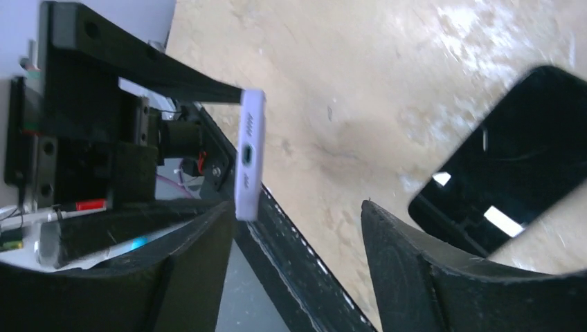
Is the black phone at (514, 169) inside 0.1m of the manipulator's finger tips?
nope
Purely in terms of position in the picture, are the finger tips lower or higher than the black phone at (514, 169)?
lower
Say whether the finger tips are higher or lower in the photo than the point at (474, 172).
lower
